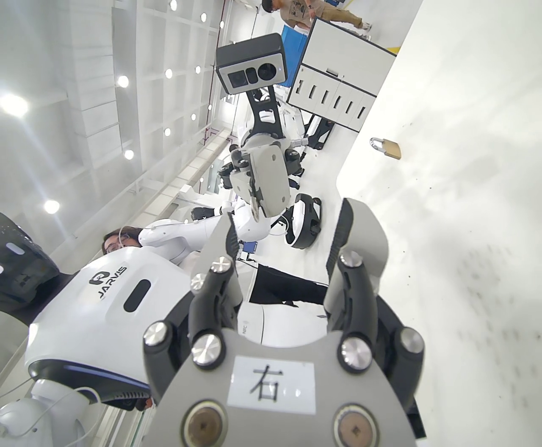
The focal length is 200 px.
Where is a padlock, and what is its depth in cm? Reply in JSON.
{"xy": [386, 149], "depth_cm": 39.4}
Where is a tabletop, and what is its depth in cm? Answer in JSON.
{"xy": [465, 128], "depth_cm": 26.9}
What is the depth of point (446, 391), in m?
0.198
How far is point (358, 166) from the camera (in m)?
0.564
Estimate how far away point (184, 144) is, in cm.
604.6
